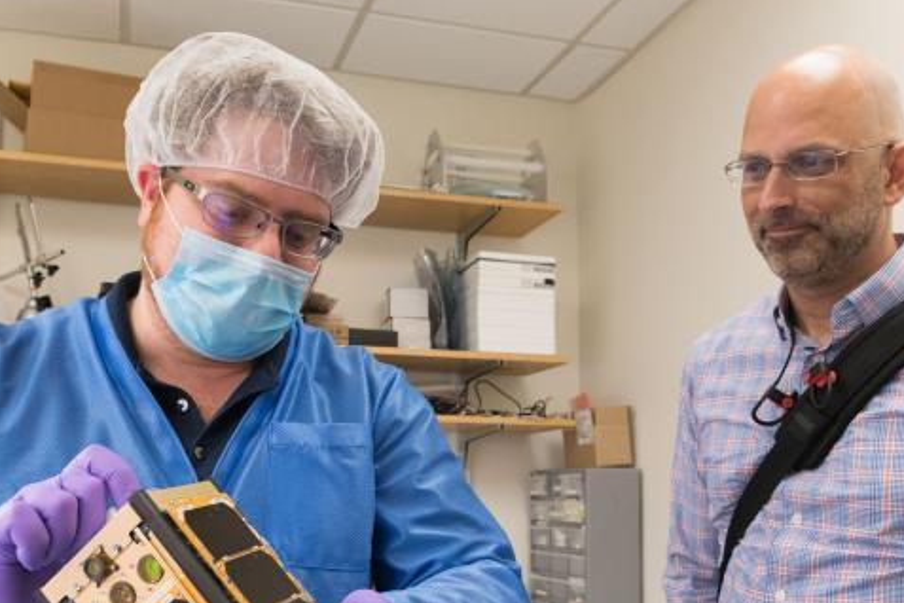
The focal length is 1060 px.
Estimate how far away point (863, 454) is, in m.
1.131
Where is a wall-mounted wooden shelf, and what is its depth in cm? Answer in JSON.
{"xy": [116, 192], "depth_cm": 212.0}
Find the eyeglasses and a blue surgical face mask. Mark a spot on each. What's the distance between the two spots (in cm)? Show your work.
Eyeglasses: at (258, 220), depth ≈ 88.5 cm
Blue surgical face mask: at (228, 296), depth ≈ 85.4 cm
Gap in the image plane ≈ 7.0 cm
Depth gap = 88.5 − 85.4 = 3.1 cm
Straight-line distance = √(gap in the image plane² + depth gap²) = √(7.0² + 3.1²) = 7.7 cm
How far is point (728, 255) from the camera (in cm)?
187.3
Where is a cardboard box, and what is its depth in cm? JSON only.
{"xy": [69, 110], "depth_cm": 199.8}
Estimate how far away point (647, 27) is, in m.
2.109
